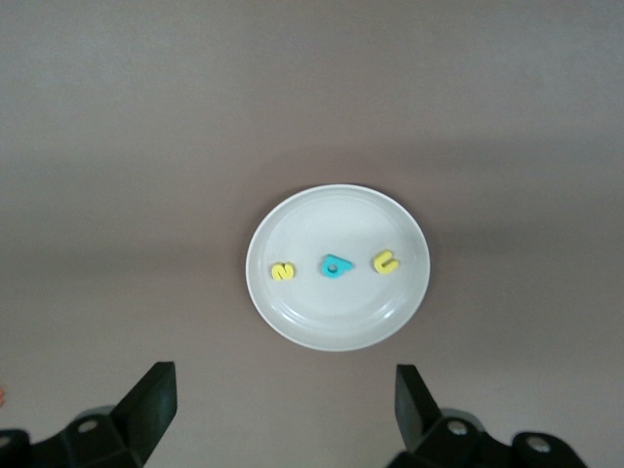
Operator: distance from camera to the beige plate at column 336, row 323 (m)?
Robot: ~0.446 metres
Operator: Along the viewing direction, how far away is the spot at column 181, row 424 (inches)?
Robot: ~20.2 inches
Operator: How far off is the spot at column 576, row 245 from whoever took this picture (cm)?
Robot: ~41.6 centimetres
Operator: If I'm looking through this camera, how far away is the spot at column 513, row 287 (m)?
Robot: ~0.435 metres
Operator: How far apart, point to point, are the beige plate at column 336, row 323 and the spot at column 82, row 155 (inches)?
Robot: ~13.0 inches
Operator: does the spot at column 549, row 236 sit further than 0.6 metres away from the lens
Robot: no
